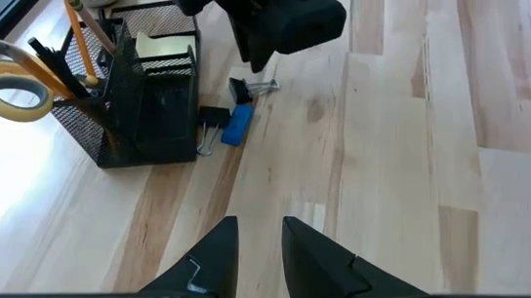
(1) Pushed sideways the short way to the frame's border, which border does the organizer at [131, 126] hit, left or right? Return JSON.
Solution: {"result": "left"}
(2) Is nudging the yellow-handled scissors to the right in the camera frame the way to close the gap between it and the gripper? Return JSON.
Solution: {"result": "yes"}
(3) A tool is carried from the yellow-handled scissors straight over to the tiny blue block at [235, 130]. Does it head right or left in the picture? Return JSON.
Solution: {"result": "right"}
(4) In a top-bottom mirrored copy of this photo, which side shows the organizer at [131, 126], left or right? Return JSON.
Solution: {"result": "left"}
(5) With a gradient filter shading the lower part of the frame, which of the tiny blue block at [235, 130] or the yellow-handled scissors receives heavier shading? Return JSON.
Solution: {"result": "the tiny blue block"}
